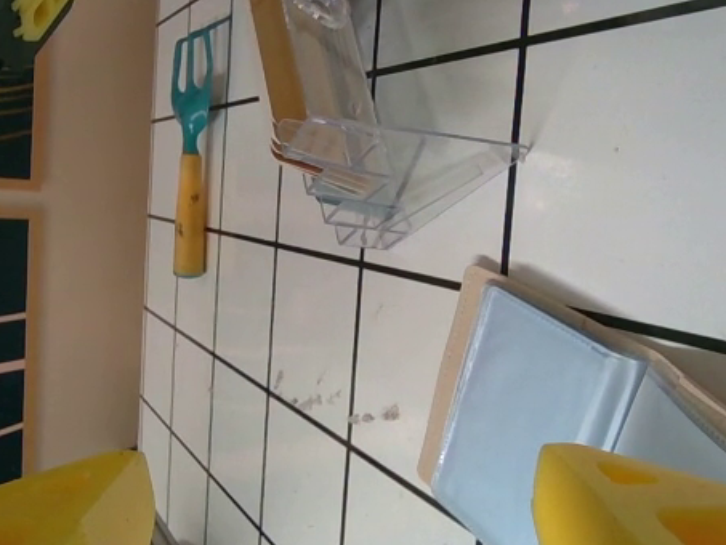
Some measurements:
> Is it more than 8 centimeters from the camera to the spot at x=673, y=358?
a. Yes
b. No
a
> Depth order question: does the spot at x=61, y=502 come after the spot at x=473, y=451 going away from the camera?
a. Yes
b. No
b
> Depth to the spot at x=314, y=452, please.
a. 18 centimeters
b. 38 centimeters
b
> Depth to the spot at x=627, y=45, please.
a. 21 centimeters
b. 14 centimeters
a
